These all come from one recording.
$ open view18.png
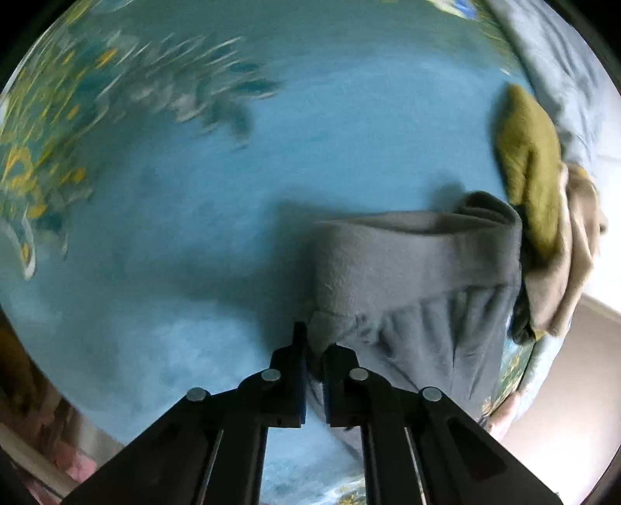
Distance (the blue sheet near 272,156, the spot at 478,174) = 0.167 metres
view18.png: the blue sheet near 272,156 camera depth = 0.108 metres
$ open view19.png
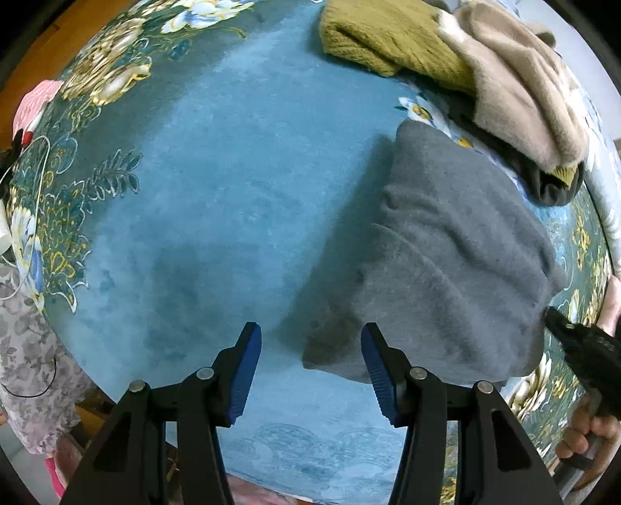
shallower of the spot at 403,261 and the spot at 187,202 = the spot at 403,261
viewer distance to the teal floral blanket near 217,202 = 0.193 metres
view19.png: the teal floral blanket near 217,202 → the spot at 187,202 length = 0.030 metres
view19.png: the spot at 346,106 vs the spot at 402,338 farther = the spot at 346,106
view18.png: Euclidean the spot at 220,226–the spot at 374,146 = 0.093 metres
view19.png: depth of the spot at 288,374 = 0.199 metres
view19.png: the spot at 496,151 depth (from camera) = 0.208 metres
